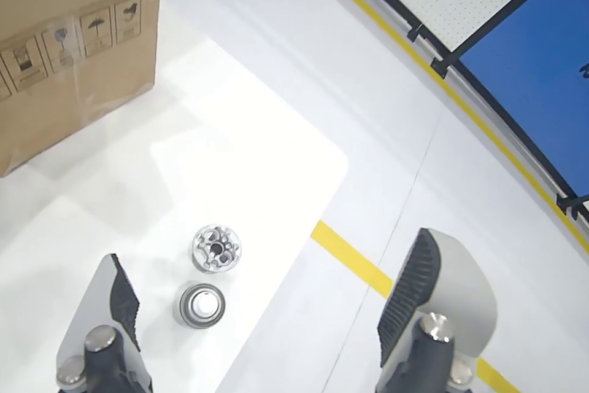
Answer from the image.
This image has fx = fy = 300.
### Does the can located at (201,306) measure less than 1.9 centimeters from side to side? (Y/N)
N

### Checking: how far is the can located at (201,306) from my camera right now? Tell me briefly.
The can located at (201,306) lies at roughly 27.8 centimeters from the camera.

